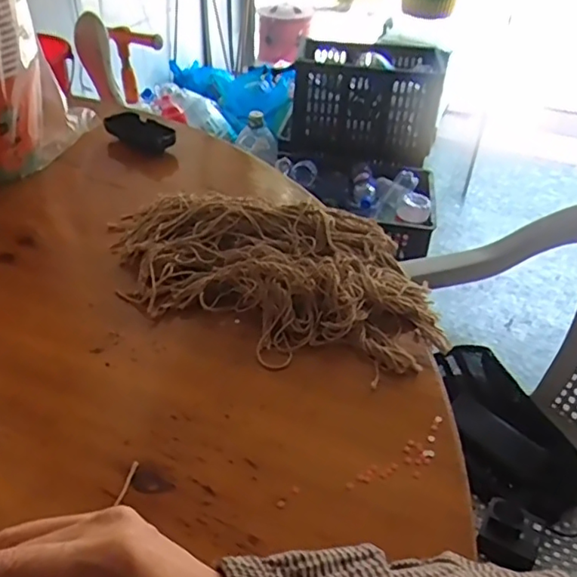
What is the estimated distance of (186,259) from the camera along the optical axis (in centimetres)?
58.9

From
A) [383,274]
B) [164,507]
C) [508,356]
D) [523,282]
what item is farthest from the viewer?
[523,282]

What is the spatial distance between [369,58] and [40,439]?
1571 millimetres

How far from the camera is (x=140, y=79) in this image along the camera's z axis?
2.303 metres

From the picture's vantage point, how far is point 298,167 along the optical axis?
1701mm

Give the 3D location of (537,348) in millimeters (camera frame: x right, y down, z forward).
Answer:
(691, 167, 1666)

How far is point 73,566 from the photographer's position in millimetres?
223

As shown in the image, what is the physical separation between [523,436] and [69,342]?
69.8 centimetres

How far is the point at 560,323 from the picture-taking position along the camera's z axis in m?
1.773

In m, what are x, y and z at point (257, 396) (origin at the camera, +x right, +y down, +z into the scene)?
(-0.025, 0.088, 0.486)

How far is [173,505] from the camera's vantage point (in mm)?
408

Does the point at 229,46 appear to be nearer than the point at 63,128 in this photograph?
No

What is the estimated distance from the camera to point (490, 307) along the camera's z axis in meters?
1.802

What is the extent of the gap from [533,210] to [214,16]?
1.543 m

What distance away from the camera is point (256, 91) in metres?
2.216

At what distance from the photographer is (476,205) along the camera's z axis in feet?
7.375

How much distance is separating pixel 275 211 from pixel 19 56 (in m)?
0.316

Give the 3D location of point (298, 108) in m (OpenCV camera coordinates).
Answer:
(0.030, -0.535, 1.783)

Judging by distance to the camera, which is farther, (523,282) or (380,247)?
(523,282)

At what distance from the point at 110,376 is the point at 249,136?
4.844ft

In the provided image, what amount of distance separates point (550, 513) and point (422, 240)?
3.016 ft

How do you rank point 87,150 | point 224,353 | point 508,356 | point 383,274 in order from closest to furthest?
point 224,353
point 383,274
point 87,150
point 508,356

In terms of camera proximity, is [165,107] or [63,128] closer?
[63,128]
